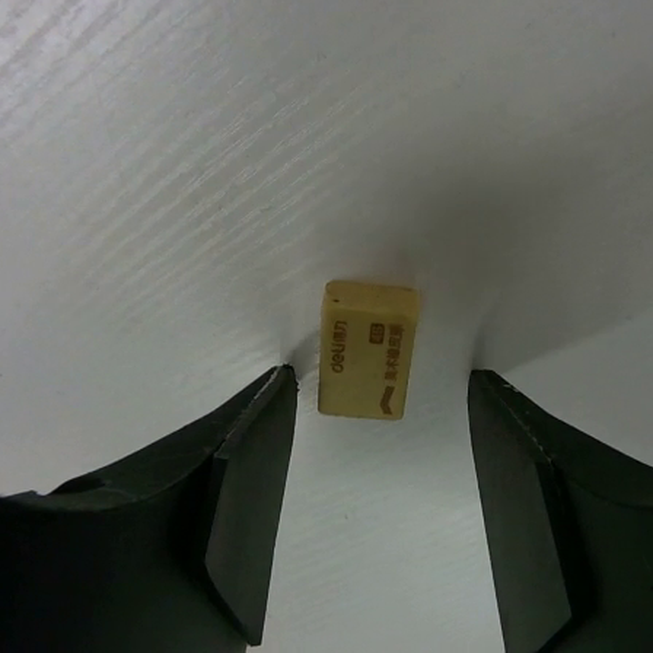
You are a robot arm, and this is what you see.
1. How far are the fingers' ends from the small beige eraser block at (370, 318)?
approximately 2.6 cm
